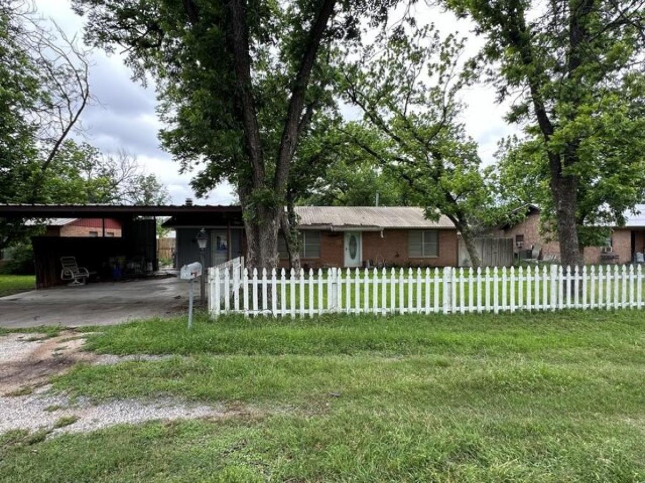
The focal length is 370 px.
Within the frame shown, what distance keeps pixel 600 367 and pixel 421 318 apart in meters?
2.85

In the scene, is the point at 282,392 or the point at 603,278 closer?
the point at 282,392

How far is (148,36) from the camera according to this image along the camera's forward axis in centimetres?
1048

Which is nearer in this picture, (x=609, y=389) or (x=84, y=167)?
(x=609, y=389)

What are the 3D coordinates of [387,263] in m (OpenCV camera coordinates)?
(3.23, 1.08, 18.25)

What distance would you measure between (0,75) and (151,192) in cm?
3308

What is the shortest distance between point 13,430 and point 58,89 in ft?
56.2

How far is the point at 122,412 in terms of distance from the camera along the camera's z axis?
3352 millimetres

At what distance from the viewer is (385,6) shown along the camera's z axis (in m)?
7.90

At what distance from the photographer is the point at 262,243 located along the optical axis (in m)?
7.64

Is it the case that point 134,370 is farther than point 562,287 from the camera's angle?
No

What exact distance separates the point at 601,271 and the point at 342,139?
853cm

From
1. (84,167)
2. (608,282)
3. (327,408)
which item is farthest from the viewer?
(84,167)

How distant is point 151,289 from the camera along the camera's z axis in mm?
12234

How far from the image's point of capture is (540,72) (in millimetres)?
7863

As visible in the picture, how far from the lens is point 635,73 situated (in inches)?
316

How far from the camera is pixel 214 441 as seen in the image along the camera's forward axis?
2775 millimetres

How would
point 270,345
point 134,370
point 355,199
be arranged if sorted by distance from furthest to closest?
point 355,199
point 270,345
point 134,370

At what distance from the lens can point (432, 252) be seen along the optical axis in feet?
61.3

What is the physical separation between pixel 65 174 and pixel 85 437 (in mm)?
17943

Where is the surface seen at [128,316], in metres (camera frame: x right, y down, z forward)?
(-4.07, 1.57, 7.72)

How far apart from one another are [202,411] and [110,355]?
2518mm

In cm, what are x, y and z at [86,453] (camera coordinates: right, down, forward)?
(-168, 151, 262)
